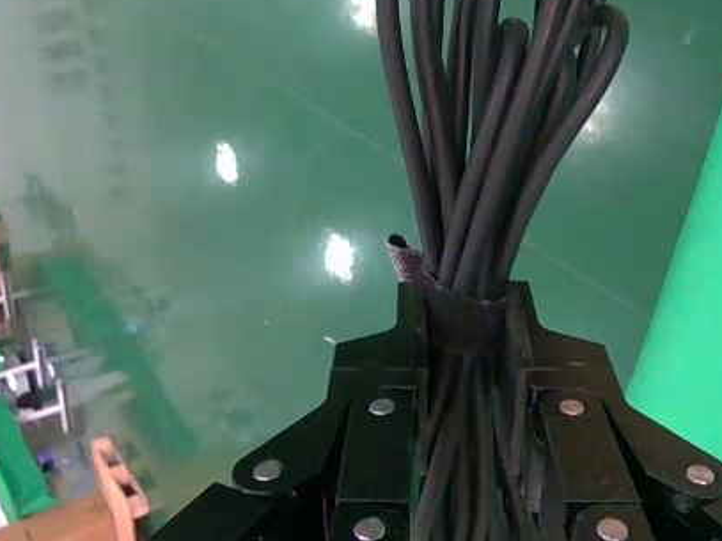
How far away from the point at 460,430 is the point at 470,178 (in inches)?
2.00

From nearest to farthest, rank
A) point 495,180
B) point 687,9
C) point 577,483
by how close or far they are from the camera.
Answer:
point 577,483 → point 495,180 → point 687,9

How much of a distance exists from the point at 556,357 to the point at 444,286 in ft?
0.092

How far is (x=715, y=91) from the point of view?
0.414 m

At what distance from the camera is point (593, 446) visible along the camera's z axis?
0.359 ft

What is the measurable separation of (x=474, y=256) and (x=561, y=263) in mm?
408

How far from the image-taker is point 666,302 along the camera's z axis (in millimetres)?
479

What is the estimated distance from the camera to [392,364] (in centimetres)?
13.6

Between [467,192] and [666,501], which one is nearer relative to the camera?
[666,501]

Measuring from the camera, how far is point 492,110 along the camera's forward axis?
141mm

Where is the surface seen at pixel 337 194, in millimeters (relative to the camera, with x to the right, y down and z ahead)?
(-22, -78, 801)

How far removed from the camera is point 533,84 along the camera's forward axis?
13.6 centimetres

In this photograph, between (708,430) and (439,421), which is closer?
(439,421)

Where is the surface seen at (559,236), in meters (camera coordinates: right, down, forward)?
(0.140, -0.023, 0.533)

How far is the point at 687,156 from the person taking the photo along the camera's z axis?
439mm

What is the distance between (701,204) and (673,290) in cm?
6.1

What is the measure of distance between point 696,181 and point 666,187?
0.020m

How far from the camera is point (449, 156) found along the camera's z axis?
149 mm

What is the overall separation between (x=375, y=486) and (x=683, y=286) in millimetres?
414

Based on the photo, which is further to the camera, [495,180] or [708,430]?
[708,430]

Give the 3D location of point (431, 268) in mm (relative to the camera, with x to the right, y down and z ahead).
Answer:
(15, 0, 157)

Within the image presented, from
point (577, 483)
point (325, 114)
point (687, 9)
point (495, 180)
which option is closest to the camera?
point (577, 483)

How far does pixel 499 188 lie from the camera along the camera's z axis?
0.470 ft
